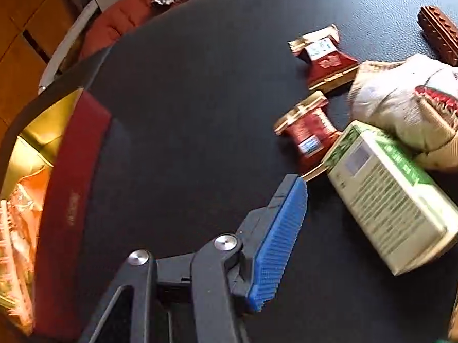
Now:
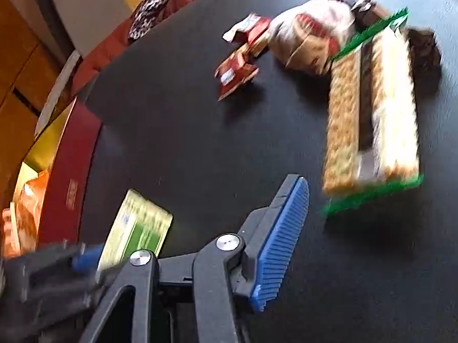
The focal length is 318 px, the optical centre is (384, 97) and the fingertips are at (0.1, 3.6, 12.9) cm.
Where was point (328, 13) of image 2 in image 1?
out of view
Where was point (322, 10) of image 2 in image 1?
[454, 84]
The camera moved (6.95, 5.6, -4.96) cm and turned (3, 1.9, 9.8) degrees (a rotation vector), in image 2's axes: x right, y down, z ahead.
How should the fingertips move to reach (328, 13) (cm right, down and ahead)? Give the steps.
Match in image 1: out of view, so can't triangulate
Estimated depth: about 21.4 cm
Right of the camera: about -3.9 cm
Down from the camera: about -5.9 cm
Offset = (right, down, depth) - fingertips = (-3.9, -5.9, 21.4) - (0.1, 3.6, 12.9) = (-4.0, -9.5, 8.5) cm
Between the fingers? no
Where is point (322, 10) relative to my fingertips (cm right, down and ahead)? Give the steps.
Match in image 1: (454, 84)
Lens distortion: small
Without the rotation = (454, 84) rotated by (-3, -1.9, -9.8) degrees = (441, 90)
Parallax in x = 441 - 322 = 119 px
Pixels from centre = 441 - 384 = 57 px
Depth = (focal length * move right - pixels from centre * move ahead) / parallax = (318 * 6.95 - 57 * (-4.96)) / 119 = (2210.1 - (-282.72)) / 119 = 2492.82 / 119 = 20.9 cm
Right of the camera: about -4.2 cm
Down from the camera: about -5.9 cm
Offset = (right, down, depth) - fingertips = (-4.2, -5.9, 20.9) - (0.1, 3.6, 12.9) = (-4.3, -9.5, 8.0) cm
Between the fingers? no
